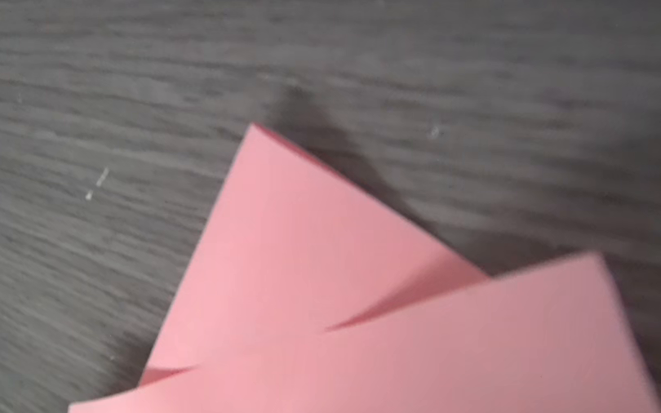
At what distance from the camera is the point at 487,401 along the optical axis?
0.237ft

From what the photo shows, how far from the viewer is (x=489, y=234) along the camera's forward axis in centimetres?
7.2

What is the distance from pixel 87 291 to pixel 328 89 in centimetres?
6.5

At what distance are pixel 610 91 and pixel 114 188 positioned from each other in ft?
0.263

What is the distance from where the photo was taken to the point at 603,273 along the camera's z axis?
0.220 feet

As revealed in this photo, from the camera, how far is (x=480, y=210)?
0.072 m

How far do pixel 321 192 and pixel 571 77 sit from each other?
3.3 centimetres

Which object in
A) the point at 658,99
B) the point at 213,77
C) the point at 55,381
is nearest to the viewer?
the point at 658,99

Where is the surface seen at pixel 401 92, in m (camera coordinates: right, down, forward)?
(0.009, -0.014, 0.075)

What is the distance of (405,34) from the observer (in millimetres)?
75

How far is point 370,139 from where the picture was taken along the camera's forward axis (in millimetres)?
77

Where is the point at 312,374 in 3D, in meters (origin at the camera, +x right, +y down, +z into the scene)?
(-0.003, 0.024, 0.083)

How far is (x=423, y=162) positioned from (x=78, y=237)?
0.237 ft

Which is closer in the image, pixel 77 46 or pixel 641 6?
pixel 641 6

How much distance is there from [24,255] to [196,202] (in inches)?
2.10

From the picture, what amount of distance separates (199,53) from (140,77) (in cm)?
1.4

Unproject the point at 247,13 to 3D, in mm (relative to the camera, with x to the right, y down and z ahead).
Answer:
(-13, -27, 85)

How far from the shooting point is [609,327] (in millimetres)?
67

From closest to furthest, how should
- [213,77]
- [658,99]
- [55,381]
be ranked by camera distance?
[658,99] < [213,77] < [55,381]

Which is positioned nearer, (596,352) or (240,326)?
(596,352)

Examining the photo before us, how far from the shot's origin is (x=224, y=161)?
0.290 ft

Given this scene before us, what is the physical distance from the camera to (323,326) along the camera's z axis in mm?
82

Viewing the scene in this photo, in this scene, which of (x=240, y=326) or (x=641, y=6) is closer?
(x=641, y=6)
